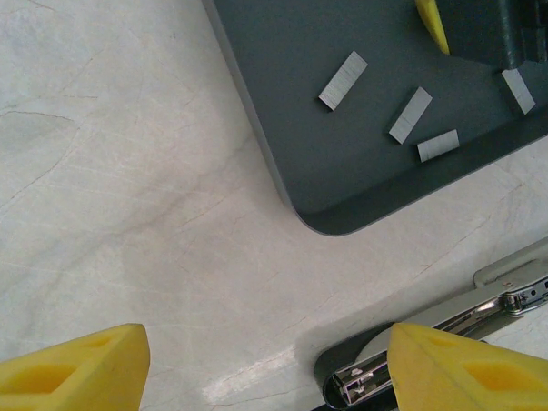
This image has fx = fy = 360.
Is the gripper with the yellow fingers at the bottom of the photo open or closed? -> The gripper is open.
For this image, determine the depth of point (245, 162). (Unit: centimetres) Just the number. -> 21
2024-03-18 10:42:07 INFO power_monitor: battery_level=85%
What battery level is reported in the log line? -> 85%
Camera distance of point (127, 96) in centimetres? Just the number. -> 19
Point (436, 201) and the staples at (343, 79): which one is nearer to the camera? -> staples at (343, 79)
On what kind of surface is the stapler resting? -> A pale, marble-patterned surface.
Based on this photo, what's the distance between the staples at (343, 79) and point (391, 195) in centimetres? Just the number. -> 7
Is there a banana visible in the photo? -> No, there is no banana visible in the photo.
